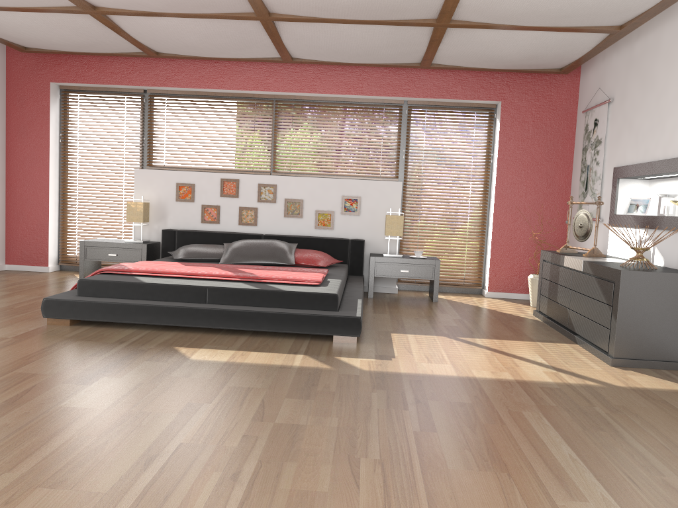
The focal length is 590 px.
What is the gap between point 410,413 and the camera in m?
2.66

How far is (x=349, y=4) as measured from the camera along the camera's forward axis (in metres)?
4.10

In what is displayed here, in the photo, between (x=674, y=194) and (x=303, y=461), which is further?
(x=674, y=194)

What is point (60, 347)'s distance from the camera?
347cm

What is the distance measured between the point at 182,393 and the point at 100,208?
15.0 ft

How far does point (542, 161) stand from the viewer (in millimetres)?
6253

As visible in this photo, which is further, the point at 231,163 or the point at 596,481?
the point at 231,163

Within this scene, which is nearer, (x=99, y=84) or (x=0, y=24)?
(x=0, y=24)

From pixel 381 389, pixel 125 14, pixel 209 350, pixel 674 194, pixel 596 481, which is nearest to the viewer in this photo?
pixel 596 481

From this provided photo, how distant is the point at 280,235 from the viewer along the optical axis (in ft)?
20.3

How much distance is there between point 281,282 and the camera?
4.36m

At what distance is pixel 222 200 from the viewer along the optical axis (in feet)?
20.8

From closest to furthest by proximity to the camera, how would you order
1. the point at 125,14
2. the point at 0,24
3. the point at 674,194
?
the point at 674,194
the point at 125,14
the point at 0,24

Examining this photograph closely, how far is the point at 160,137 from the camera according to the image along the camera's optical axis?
21.7 ft

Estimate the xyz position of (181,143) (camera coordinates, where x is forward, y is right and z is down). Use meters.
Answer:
(6.61, -1.78, -1.24)

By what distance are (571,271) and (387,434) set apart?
2.73 m

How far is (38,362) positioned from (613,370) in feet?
10.9

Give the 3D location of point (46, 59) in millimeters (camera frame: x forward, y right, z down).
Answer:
(6418, -3195, -2131)

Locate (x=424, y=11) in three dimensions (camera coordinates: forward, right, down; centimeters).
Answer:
(431, 63, -178)

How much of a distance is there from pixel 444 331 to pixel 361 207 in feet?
7.19

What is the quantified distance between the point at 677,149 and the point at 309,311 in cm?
282

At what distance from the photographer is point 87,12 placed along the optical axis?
186 inches

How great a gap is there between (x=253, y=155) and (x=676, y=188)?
4.18m
